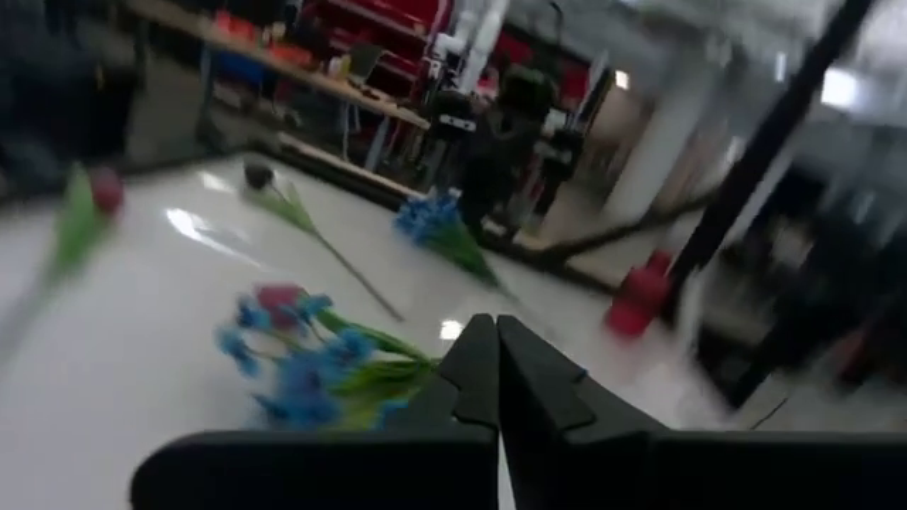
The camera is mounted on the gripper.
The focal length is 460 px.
Input: sideways move needed to align with the blue flower at 231,342? Roughly is fine. Reply in plain English.
Output: The lateral move that lines the hand up with the blue flower at 231,342 is 15 cm to the left.
Input: Tell me the along-axis distance from the gripper's tips to the blue flower at 231,342. Roughly is fine. Reply in plain English.
Output: The fingertips would draw level with the blue flower at 231,342 after a forward move of 15 cm.
